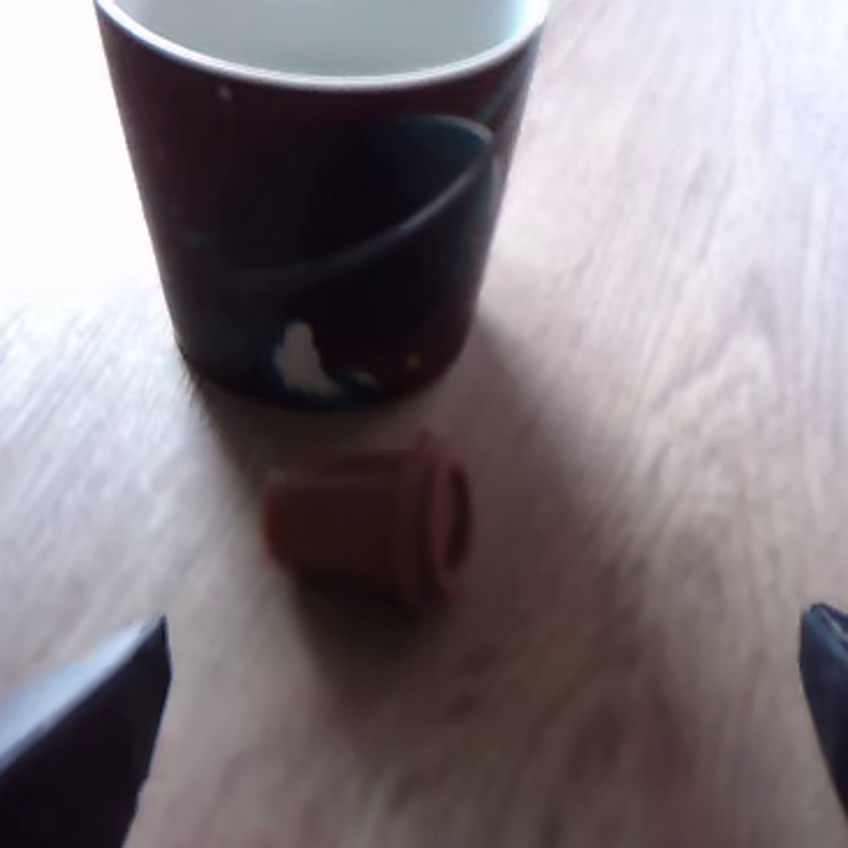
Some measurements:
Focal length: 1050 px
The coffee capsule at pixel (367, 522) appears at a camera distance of 17.6 centimetres.
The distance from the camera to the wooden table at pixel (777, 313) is 26.0 centimetres.
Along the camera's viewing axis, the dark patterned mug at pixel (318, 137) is 16.9 centimetres out.
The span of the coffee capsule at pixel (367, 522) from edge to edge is 3.6 centimetres.
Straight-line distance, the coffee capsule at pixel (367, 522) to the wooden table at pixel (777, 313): 13.5 centimetres.
